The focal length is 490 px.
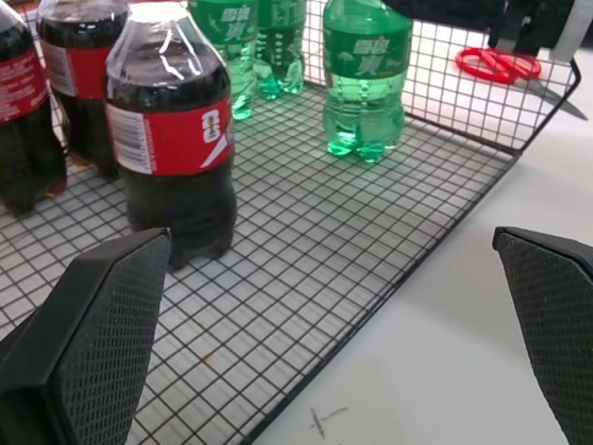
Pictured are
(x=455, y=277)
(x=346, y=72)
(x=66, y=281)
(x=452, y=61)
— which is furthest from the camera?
(x=452, y=61)

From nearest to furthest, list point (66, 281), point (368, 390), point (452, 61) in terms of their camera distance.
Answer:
point (66, 281), point (368, 390), point (452, 61)

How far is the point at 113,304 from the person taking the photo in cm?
7.4

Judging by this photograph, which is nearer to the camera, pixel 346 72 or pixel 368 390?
pixel 368 390

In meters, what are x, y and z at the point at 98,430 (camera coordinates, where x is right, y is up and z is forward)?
(-0.028, -0.030, 0.069)

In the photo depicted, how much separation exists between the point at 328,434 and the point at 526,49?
0.206m

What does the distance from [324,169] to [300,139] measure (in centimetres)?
4.8

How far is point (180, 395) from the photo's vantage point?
21.3cm

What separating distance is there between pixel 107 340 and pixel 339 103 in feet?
0.970

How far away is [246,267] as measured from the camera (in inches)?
10.88

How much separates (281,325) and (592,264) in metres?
0.182

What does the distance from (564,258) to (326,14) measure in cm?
28.1

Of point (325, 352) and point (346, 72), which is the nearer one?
point (325, 352)

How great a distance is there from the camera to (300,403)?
21.2 cm

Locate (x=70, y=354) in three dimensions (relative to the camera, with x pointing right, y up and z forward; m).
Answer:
(-0.029, -0.017, 0.062)

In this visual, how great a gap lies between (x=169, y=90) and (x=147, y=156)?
1.35 inches

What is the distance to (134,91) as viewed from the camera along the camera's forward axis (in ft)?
0.704

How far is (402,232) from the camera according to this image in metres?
0.306

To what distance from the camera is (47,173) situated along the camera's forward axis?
11.55 inches

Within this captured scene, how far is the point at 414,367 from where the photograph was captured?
22.8cm

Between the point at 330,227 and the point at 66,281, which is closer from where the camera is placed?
the point at 66,281

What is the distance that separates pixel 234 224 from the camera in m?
0.284

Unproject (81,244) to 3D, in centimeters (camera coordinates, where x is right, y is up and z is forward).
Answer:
(-12.8, -1.3, 28.6)
